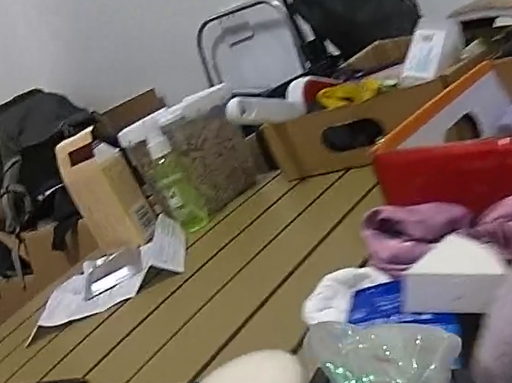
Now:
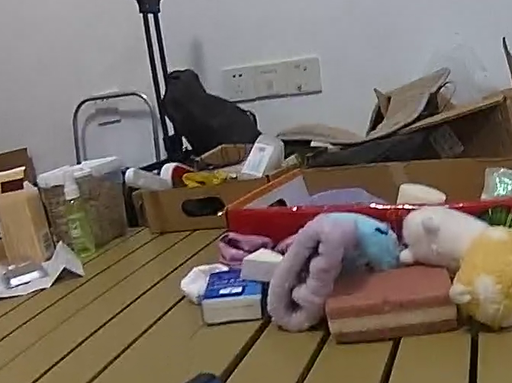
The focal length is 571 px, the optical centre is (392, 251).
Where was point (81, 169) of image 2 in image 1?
[170, 113]
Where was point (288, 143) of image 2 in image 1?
[467, 25]
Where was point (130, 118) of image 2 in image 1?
[264, 31]
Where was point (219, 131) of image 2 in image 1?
[370, 26]
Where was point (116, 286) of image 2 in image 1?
[220, 294]
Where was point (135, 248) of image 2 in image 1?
[264, 209]
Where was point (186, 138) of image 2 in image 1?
[331, 42]
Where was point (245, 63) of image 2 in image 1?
out of view
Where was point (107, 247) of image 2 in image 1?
[227, 211]
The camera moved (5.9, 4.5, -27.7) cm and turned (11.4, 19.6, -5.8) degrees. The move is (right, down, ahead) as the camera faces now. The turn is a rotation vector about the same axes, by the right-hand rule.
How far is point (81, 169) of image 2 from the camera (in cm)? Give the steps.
In image 1: (170, 113)
Lens distortion: too large to triangulate
Depth ≈ 75.9 cm
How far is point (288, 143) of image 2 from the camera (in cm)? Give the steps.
In image 1: (467, 25)
Lens distortion: too large to triangulate
Depth ≈ 101.8 cm
